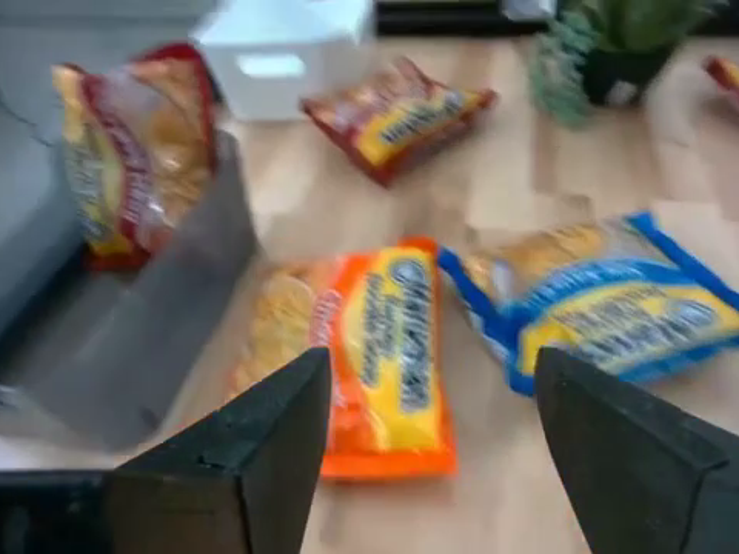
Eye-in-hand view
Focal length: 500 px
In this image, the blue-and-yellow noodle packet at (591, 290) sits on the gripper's right.
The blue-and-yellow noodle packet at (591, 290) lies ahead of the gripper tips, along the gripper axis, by 0.160 m.
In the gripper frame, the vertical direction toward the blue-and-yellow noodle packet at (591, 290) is down.
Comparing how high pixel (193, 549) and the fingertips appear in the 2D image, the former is lower.
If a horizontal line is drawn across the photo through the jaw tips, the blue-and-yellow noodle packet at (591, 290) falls above it.
